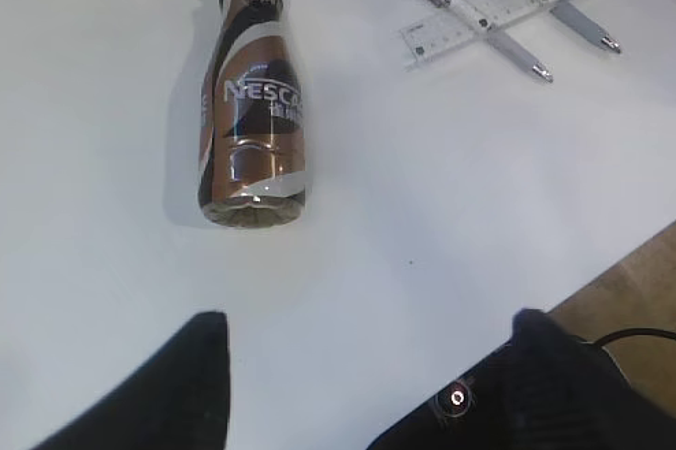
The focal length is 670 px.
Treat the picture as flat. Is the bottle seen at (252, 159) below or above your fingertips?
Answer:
above
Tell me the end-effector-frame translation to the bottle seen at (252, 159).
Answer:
5.9 cm to the left, 4.1 cm down, 22.7 cm forward
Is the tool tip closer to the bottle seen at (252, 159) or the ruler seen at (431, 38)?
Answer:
bottle
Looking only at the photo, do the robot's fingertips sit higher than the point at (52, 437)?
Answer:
yes
